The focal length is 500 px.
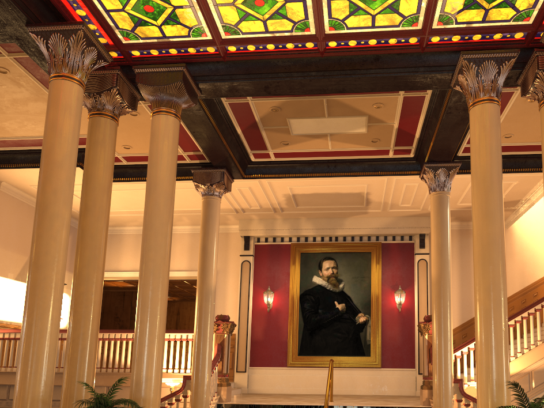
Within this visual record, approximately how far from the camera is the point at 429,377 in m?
9.13

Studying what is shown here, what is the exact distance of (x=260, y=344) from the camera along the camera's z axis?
44.1 feet

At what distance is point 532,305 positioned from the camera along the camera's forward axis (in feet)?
30.5

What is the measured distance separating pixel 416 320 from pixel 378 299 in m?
1.14

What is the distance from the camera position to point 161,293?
19.5ft

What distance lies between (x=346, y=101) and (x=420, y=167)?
8.55ft

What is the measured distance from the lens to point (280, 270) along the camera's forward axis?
14.0m

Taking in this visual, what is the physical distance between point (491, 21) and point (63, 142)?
195 inches

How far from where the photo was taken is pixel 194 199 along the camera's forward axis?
12789 mm

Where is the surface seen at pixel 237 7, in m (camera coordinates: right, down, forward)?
(-0.39, -2.14, 6.05)

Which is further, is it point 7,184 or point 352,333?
point 352,333

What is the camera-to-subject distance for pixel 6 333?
10.9 meters

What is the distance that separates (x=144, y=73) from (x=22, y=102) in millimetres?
2786

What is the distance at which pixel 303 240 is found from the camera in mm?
14222

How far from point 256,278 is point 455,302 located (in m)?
5.58

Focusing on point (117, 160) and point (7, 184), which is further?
point (7, 184)

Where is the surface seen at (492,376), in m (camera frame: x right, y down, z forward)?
(2.38, 1.81, 4.98)

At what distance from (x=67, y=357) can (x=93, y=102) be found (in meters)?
3.17

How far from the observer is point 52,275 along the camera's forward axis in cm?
533

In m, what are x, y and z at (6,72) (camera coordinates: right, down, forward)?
(-3.65, -1.75, 7.62)

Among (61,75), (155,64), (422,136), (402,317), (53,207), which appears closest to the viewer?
(53,207)

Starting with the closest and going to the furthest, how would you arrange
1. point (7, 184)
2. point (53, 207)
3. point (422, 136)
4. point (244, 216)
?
point (53, 207) → point (422, 136) → point (7, 184) → point (244, 216)

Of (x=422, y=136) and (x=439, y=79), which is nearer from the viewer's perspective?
(x=439, y=79)
